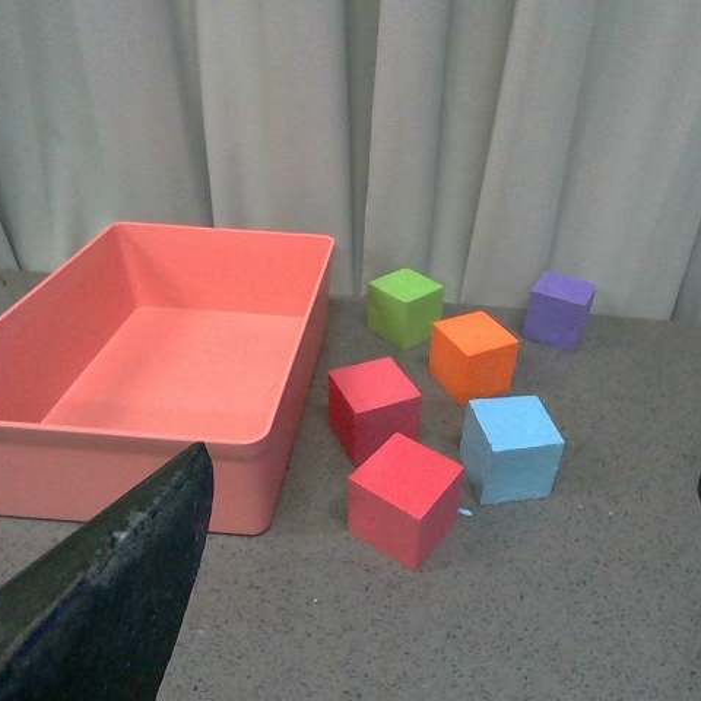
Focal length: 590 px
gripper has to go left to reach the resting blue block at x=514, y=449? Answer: No.
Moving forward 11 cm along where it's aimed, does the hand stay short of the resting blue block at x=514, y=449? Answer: Yes.
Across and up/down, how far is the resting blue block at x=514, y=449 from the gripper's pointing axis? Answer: Right: 7.8 cm, then down: 20.2 cm.
